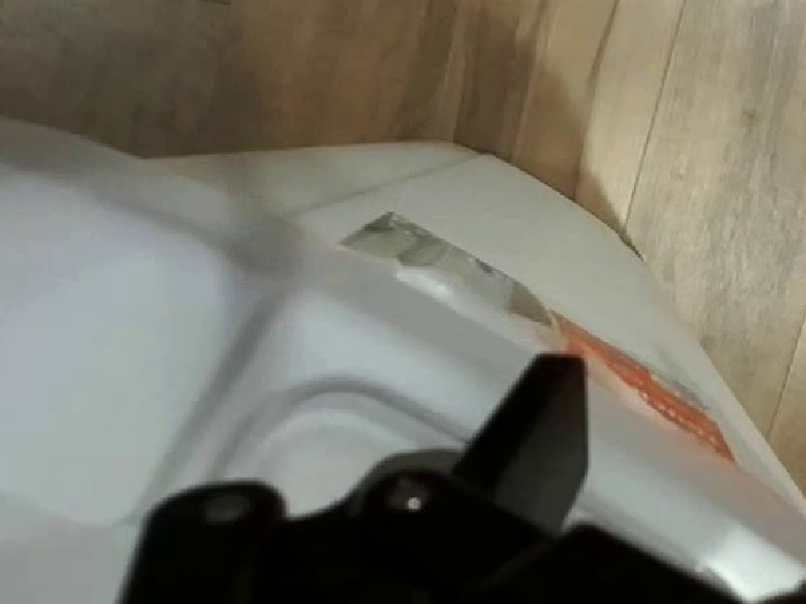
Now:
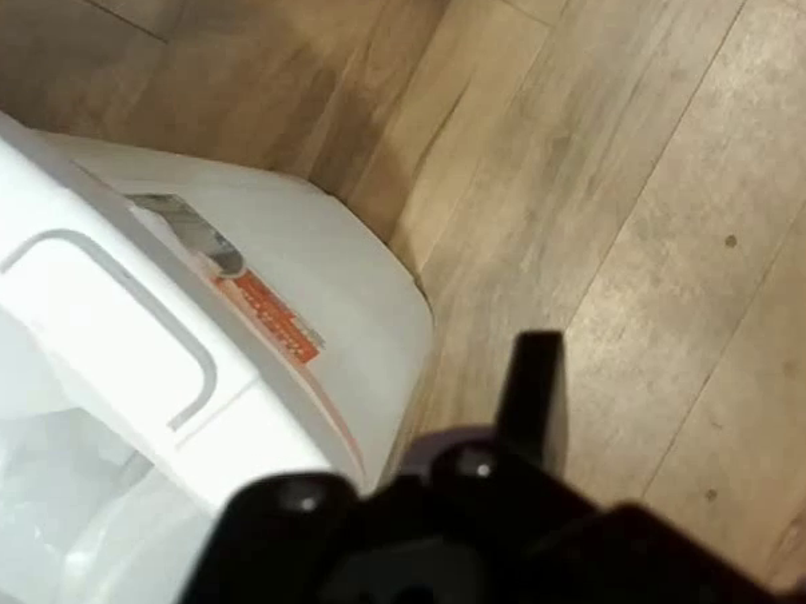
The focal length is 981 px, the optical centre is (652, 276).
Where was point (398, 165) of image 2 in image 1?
[564, 92]
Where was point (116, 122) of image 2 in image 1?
[195, 126]
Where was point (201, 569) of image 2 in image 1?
on the gripper
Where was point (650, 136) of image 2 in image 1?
out of view
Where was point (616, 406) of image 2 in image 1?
out of view
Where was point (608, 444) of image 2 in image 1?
out of view
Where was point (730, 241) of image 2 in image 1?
out of view
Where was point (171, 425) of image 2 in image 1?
out of view
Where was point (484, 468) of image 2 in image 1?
on the gripper
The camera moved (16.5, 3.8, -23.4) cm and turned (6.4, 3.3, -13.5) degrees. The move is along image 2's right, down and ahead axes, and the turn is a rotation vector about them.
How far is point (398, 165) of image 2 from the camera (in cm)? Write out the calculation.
In image 1: (564, 92)
Lens distortion: small
Without the rotation = (564, 92) rotated by (-6.4, -3.3, 13.5) degrees = (541, 180)
Parallax in x = 541 - 398 = 143 px
Pixels from centre = 541 - 652 = -111 px
Depth = (focal length * move right - pixels from centre * move ahead) / parallax = (981 * 16.5 - (-111) * (-23.4)) / 143 = (16186.5 - 2597.4) / 143 = 13589.1 / 143 = 95.0 cm
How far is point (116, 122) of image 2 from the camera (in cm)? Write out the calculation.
In image 1: (195, 126)
Lens distortion: small
Without the rotation = (195, 126) rotated by (-6.4, -3.3, 13.5) degrees = (169, 123)
Parallax in x = 169 - 116 = 53 px
Pixels from centre = 169 - 652 = -483 px
Depth = (focal length * move right - pixels from centre * move ahead) / parallax = (981 * 16.5 - (-483) * (-23.4)) / 53 = (16186.5 - 11302.2) / 53 = 4884.3 / 53 = 92.2 cm
